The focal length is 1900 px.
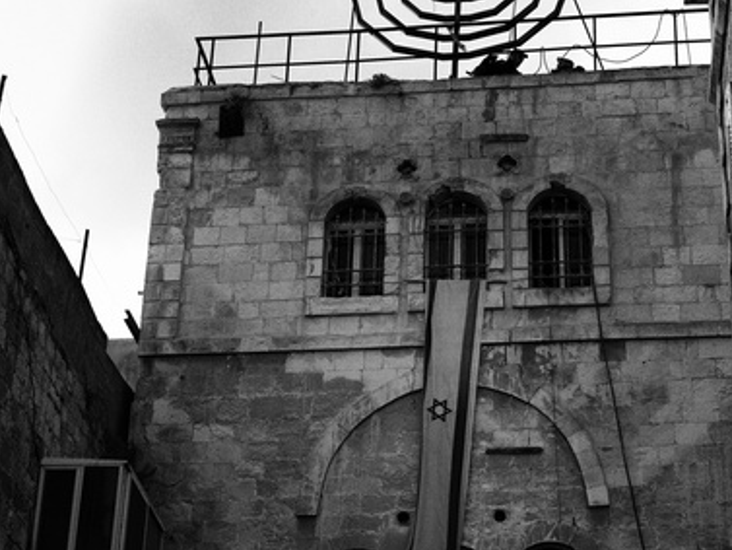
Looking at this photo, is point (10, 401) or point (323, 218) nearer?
point (10, 401)

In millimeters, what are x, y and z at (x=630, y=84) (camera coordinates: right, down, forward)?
(3097, -2232, 22149)

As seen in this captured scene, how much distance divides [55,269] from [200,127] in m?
4.41

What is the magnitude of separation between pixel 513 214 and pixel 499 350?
1.73m

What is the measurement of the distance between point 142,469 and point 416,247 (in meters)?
3.91

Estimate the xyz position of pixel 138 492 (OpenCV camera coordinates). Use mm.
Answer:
(-2199, 2105, 18559)

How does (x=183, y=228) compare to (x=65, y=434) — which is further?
(x=183, y=228)

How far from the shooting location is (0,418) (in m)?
16.6

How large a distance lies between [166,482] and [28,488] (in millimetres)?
3248

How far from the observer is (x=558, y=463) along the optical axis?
2011 centimetres

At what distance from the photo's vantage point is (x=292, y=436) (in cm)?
2055

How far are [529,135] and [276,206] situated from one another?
304cm

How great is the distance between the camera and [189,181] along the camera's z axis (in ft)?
73.0

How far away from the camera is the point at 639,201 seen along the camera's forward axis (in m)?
21.4

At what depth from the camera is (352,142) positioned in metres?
22.3

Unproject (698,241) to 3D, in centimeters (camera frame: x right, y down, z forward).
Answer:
(369, -37, 2102)

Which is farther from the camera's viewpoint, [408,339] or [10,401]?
[408,339]

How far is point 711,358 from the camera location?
20.3 meters

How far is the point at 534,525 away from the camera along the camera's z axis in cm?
1974

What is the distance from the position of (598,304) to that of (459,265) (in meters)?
1.66

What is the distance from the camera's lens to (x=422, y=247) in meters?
21.4
